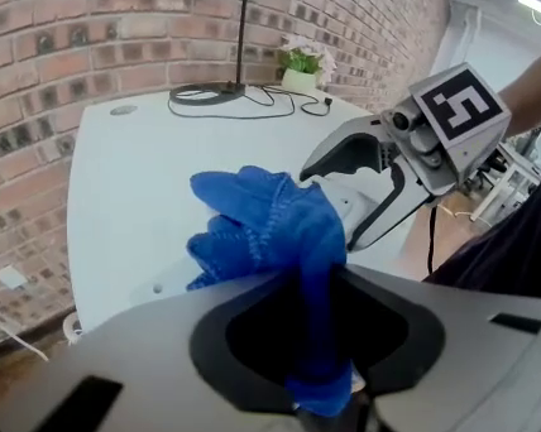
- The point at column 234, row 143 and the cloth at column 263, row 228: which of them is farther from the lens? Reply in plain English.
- The point at column 234, row 143 sits farther back.
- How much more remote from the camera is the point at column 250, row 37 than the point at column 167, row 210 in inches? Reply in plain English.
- The gap is 8.9 inches.
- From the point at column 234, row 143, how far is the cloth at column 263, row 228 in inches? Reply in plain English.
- approx 8.5 inches
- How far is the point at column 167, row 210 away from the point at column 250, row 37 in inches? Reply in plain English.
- Roughly 22.3 inches.
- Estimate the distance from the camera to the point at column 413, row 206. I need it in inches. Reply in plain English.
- It's roughly 5.3 inches from the lens.
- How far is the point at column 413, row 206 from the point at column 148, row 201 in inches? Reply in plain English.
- Approximately 10.1 inches.
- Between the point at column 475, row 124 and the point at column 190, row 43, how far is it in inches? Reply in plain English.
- About 23.1 inches, straight-line.
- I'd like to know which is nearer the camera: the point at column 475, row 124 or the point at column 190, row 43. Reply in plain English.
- The point at column 475, row 124 is in front.
